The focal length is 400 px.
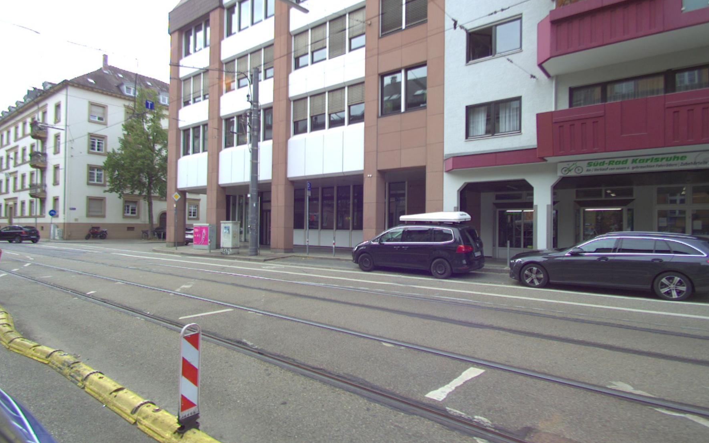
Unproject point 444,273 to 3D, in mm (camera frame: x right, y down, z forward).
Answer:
(2786, 1567, 12518)

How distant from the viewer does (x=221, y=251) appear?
2051 cm

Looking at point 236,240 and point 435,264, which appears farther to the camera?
point 236,240

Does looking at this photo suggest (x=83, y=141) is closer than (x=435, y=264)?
No

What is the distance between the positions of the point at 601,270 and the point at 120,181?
130 ft

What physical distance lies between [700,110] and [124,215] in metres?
46.8

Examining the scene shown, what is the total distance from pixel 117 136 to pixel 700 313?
48.1 m

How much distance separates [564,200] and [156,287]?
15.2 metres

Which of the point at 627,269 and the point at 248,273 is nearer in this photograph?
the point at 627,269

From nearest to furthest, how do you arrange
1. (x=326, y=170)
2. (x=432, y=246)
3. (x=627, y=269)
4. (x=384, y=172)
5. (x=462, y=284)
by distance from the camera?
1. (x=627, y=269)
2. (x=462, y=284)
3. (x=432, y=246)
4. (x=384, y=172)
5. (x=326, y=170)

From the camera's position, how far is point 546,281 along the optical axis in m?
10.6

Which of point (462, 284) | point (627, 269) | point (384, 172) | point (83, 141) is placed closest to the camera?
point (627, 269)

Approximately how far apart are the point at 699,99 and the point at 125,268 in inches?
695

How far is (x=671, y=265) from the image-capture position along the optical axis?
9104 millimetres

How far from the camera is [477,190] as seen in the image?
18.6 meters

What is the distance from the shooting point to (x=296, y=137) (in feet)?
67.2

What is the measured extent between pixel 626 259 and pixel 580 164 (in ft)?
13.1

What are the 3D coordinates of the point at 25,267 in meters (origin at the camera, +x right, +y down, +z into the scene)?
(-11.59, 1.58, 13.70)

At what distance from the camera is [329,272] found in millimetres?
14448

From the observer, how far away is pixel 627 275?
376 inches

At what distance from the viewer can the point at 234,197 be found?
1236 inches

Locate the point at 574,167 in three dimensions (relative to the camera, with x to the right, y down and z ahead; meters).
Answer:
(6.79, -1.62, 12.65)

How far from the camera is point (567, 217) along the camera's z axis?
16.4 metres
